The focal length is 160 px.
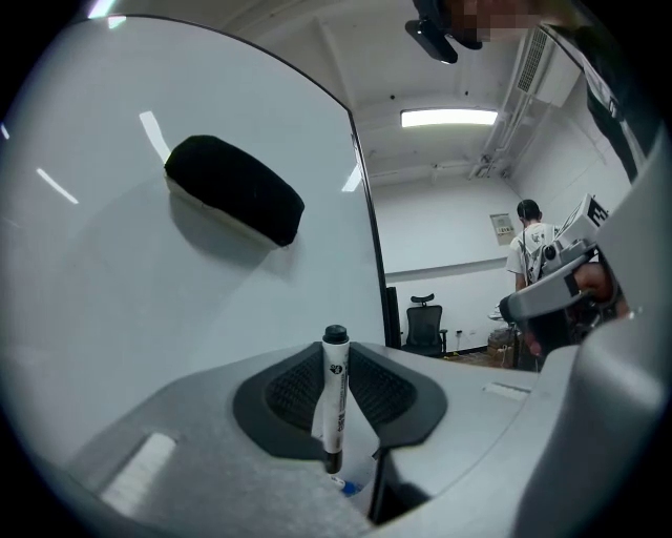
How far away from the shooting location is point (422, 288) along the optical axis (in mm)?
2279

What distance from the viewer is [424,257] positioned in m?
2.330

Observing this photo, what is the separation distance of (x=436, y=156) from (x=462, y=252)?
171.4 cm

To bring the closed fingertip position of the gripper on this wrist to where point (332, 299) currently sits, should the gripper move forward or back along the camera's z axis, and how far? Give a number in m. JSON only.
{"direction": "forward", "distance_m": 0.081}

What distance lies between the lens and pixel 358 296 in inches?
9.04

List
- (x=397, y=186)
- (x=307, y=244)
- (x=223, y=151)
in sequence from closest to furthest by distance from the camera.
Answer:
1. (x=223, y=151)
2. (x=307, y=244)
3. (x=397, y=186)

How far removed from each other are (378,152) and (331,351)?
2.979 metres

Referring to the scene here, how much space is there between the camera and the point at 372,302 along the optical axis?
0.831 feet

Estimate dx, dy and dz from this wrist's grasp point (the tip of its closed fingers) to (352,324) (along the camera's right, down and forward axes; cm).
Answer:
(1.5, 2.4, 9.8)

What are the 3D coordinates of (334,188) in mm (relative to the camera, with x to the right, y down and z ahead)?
(-1, -128, 241)

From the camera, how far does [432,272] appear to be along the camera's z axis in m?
2.269

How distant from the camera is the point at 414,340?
1.878 metres

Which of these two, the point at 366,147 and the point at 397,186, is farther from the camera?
the point at 397,186

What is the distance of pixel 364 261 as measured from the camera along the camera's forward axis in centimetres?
26.1

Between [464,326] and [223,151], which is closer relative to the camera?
[223,151]

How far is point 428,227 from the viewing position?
2375 mm

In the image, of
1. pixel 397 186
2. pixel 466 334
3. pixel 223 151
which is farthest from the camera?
pixel 397 186

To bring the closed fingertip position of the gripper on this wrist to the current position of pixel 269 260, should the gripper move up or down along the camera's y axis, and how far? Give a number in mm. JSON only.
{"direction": "up", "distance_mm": 60}

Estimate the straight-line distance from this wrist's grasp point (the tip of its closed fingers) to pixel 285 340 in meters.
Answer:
0.062

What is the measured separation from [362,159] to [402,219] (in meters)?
2.509

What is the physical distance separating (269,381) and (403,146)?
9.984 feet

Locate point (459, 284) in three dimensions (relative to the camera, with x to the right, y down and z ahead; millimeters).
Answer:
(1934, 261, 2093)

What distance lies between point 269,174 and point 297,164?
0.101 meters

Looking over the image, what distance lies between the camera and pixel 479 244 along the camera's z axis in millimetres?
2046

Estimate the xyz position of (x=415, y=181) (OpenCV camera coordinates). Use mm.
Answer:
(1495, -1615, 2562)

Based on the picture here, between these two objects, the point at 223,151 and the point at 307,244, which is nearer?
the point at 223,151

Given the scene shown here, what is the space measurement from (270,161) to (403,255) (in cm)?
257.9
